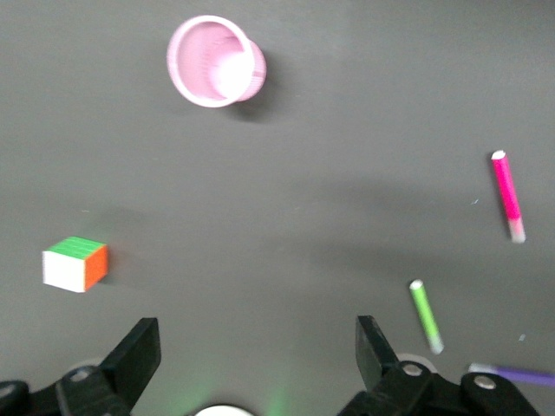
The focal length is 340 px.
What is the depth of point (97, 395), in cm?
9.2
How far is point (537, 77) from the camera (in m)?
0.40
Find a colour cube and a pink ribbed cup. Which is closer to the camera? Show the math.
Colour cube: pixel (75, 263), depth: about 50.6 cm
Pink ribbed cup: pixel (215, 60), depth: about 43.6 cm
Depths: 43.6 < 50.6
Closer: pink ribbed cup
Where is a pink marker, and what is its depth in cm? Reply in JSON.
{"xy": [508, 195], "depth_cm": 43.8}
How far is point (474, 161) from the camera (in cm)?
44.0
